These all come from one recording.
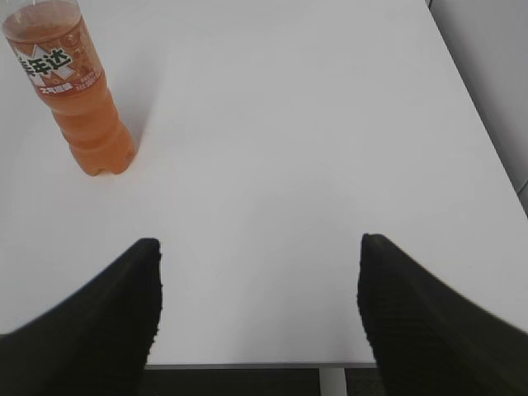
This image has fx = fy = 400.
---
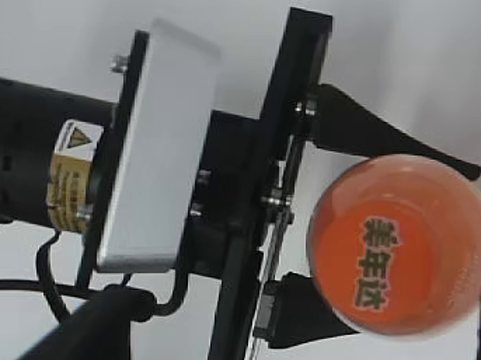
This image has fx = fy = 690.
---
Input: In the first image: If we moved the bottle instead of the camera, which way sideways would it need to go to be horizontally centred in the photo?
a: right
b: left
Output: a
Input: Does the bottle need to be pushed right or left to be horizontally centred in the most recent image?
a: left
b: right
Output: a
